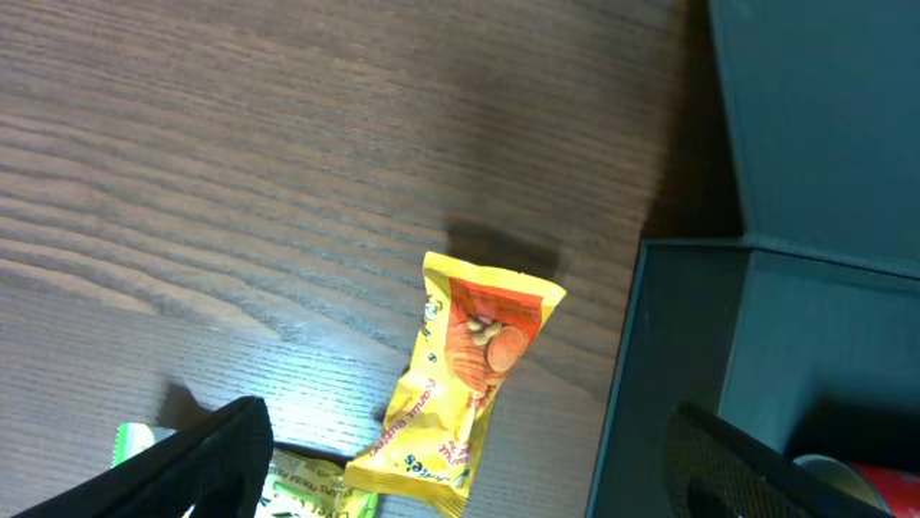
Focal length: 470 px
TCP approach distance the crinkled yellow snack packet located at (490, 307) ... 9.9 centimetres
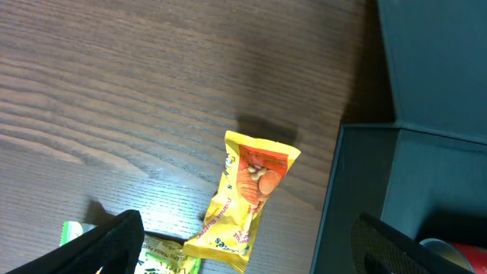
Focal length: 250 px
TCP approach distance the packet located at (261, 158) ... 10.1 centimetres
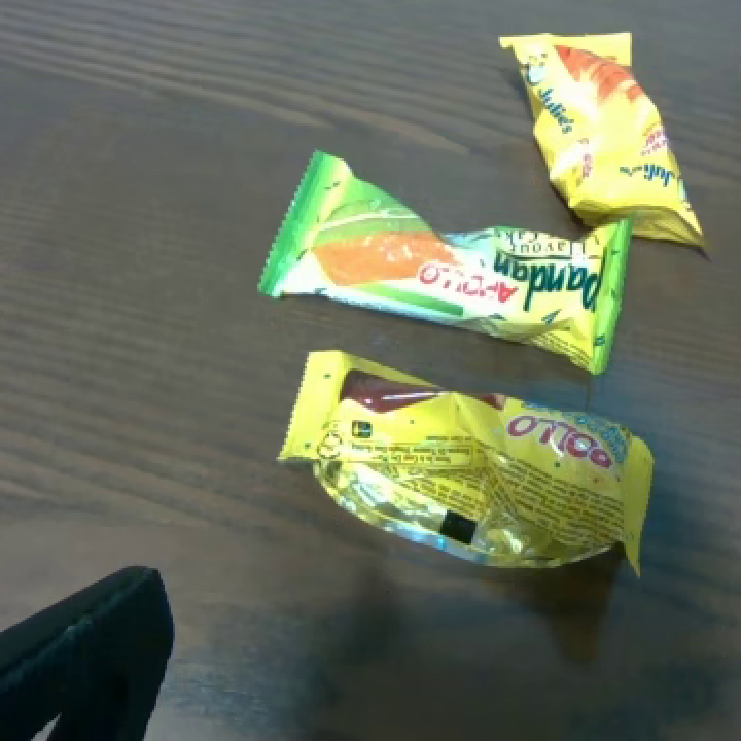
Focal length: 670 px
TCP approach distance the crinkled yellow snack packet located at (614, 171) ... 19.2 centimetres
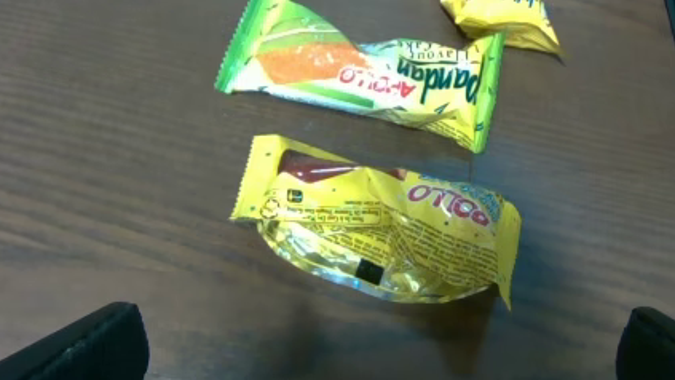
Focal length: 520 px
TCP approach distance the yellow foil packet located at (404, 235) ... 8.2 centimetres
